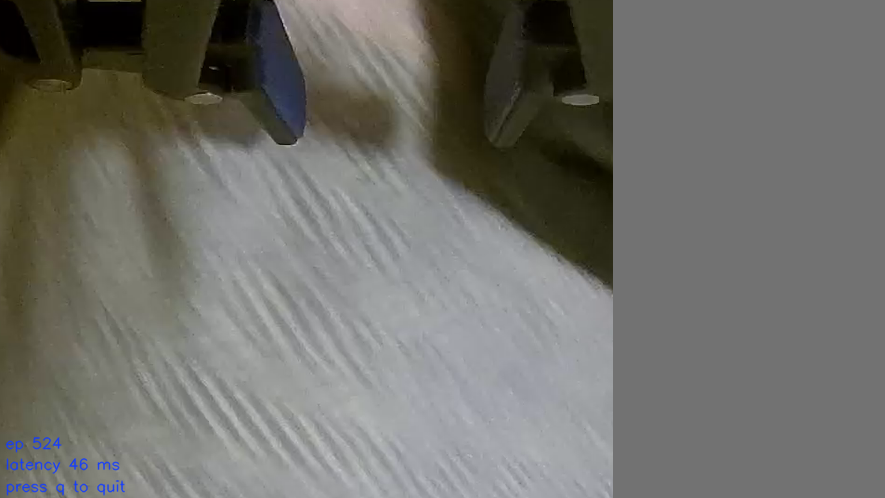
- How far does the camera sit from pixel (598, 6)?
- about 7.0 cm
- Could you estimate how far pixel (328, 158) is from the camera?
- about 17.6 cm
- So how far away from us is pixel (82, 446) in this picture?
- about 17.0 cm
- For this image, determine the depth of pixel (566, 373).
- about 22.0 cm
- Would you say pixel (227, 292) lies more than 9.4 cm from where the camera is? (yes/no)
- yes
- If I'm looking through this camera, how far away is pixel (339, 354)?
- about 18.7 cm
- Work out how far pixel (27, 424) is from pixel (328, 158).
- about 10.6 cm
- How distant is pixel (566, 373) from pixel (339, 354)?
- about 8.6 cm
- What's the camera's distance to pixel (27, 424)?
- about 17.0 cm
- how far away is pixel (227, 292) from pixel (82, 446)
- about 5.6 cm
